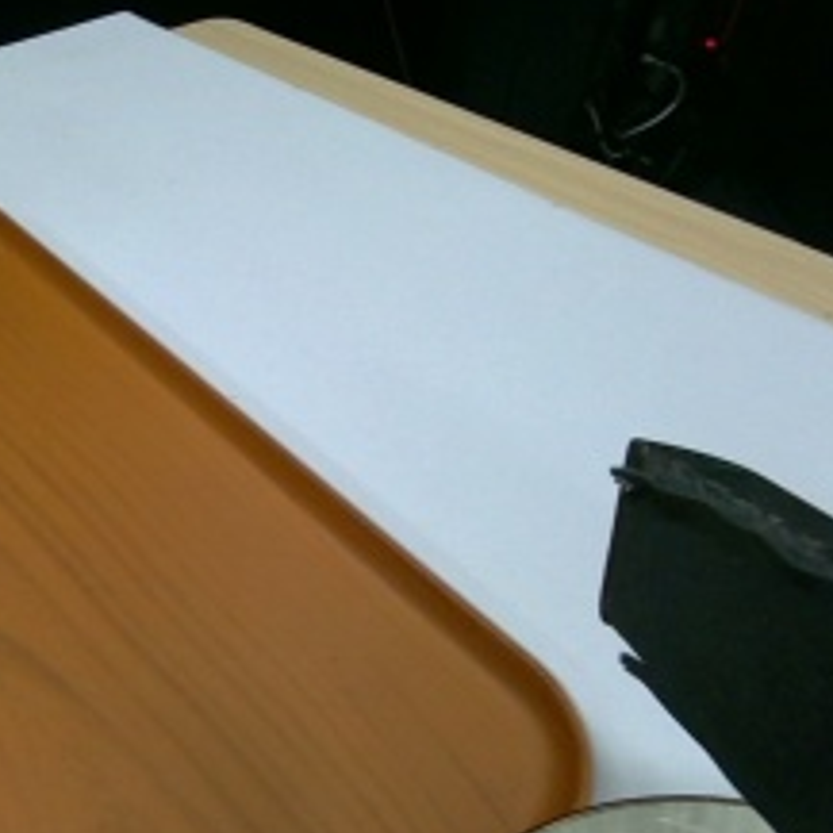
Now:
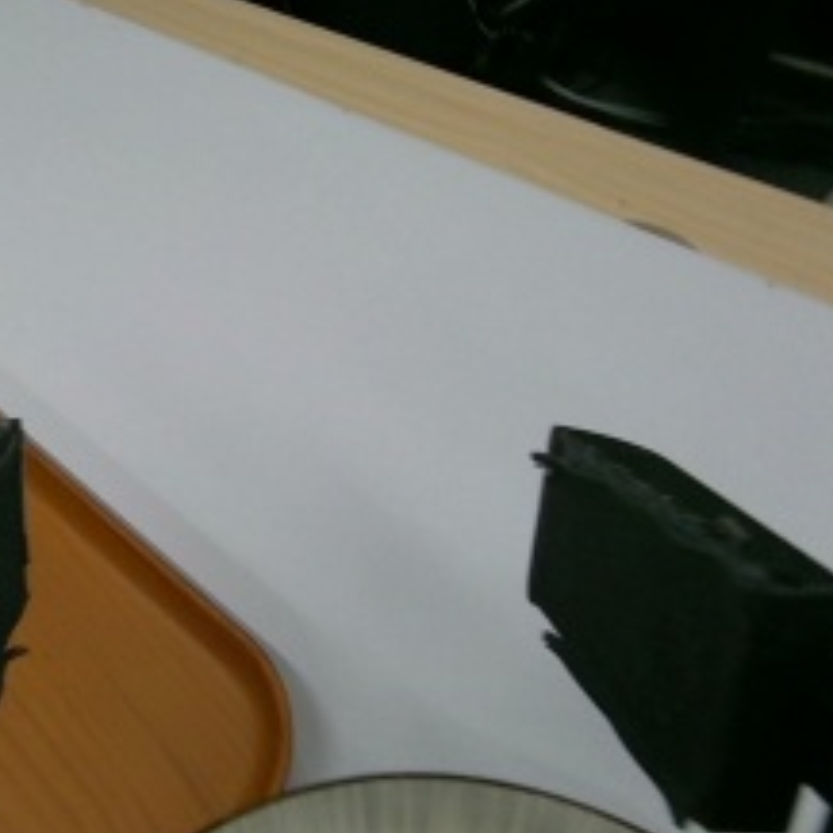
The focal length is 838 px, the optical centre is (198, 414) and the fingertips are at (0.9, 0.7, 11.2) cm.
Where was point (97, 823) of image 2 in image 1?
[400, 822]
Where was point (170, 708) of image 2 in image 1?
[456, 721]
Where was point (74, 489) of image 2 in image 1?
[344, 503]
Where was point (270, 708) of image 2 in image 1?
[561, 729]
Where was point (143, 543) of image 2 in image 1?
[418, 559]
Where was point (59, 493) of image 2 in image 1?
[325, 506]
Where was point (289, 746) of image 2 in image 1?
[588, 765]
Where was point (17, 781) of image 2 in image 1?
[318, 774]
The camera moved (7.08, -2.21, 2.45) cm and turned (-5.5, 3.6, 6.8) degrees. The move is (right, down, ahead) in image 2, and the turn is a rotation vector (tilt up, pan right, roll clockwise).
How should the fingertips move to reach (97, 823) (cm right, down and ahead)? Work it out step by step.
Match in image 1: (400, 822)
Lens distortion: small
Corrected for the turn = (400, 822) rotated by (5.5, -3.6, -6.8) degrees = (378, 700)
Disparity in x = 378 - 97 = 281 px
Pixels from centre = 378 - 198 = 180 px
Depth = (focal length · move right - pixels from centre · move ahead) / disparity = (838 · 7.08 - 180 · 2.45) / 281 = (5933.04 - 441) / 281 = 5492.04 / 281 = 19.5 cm
Right of the camera = (x - centre x) · depth / focal length = (97 - 198) · 19.5 / 838 = -2.4 cm
Down from the camera = (y - centre y) · depth / focal length = (823 - 414) · 19.5 / 838 = 9.5 cm
Offset = (right, down, depth) - fingertips = (-2.4, 9.5, 19.5) - (0.9, 0.7, 11.2) = (-3.3, 8.8, 8.3) cm
Is that point where the fingertips would close? no
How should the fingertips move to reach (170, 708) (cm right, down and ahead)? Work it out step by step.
Match in image 1: (456, 721)
Lens distortion: small
Corrected for the turn = (456, 721) rotated by (5.5, -3.6, -6.8) degrees = (421, 600)
Disparity in x = 421 - 170 = 251 px
Pixels from centre = 421 - 198 = 223 px
Depth = (focal length · move right - pixels from centre · move ahead) / disparity = (838 · 7.08 - 223 · 2.45) / 251 = (5933.04 - 546.35) / 251 = 5386.69 / 251 = 21.5 cm
Right of the camera = (x - centre x) · depth / focal length = (170 - 198) · 21.5 / 838 = -0.7 cm
Down from the camera = (y - centre y) · depth / focal length = (708 - 414) · 21.5 / 838 = 7.5 cm
Offset = (right, down, depth) - fingertips = (-0.7, 7.5, 21.5) - (0.9, 0.7, 11.2) = (-1.6, 6.8, 10.3) cm
Is that point where the fingertips would close? no
